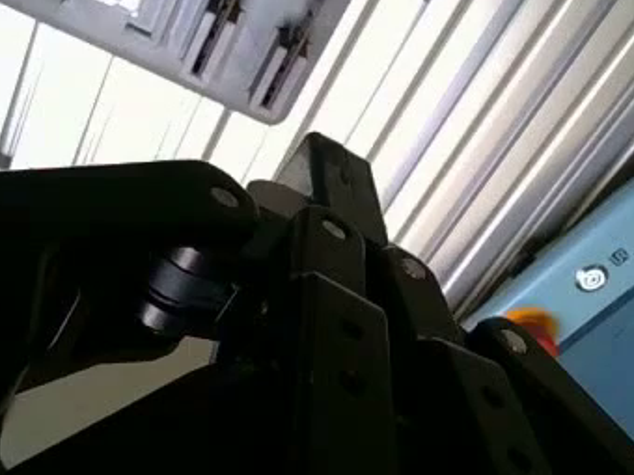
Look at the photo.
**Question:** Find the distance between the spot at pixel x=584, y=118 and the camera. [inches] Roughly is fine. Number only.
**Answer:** 15

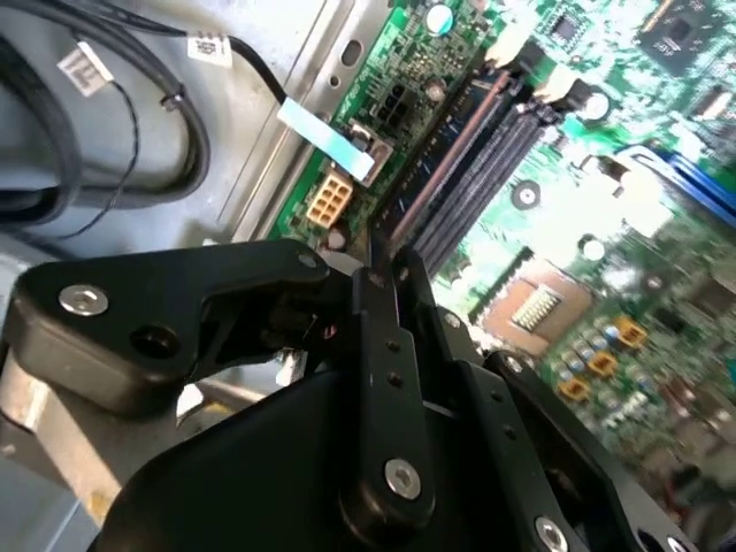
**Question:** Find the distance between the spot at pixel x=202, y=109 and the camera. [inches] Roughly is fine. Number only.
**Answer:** 7

